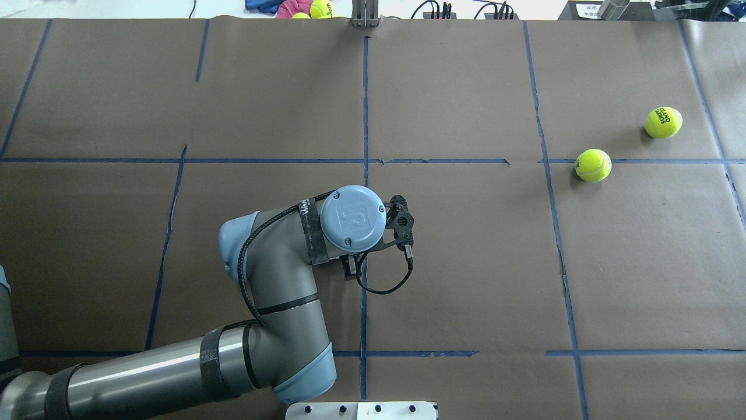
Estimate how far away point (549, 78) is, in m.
0.979
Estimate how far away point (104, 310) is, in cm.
78.0
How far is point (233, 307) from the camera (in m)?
0.786
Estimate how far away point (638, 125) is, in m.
0.934
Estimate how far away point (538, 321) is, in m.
0.782
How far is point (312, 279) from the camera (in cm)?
48.7
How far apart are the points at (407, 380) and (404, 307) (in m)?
0.129
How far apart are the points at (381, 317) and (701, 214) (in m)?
0.708
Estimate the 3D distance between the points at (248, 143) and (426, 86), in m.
0.436
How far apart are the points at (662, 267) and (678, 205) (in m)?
0.147
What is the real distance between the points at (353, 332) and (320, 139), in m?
0.423
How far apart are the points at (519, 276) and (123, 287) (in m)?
0.777
